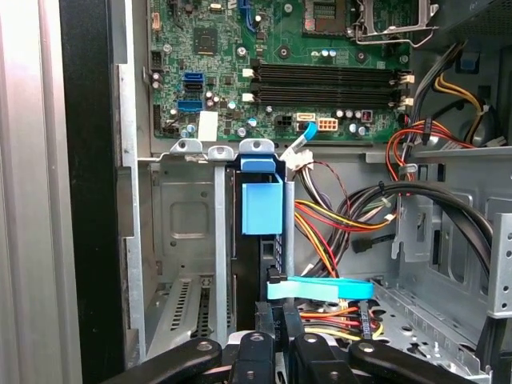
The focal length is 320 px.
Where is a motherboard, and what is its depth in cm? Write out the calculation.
Location: (257, 68)
Edge pixels: (150, 72), (409, 72)
Apparent span = 409 - 150 = 259 px
Physical span ≈ 23.5 cm
Depth = focal length · physical span / apparent span = 320 · 23.5 / 259 = 29.0 cm
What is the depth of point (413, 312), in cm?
25.4
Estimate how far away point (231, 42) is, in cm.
28.3
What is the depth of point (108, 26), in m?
0.128
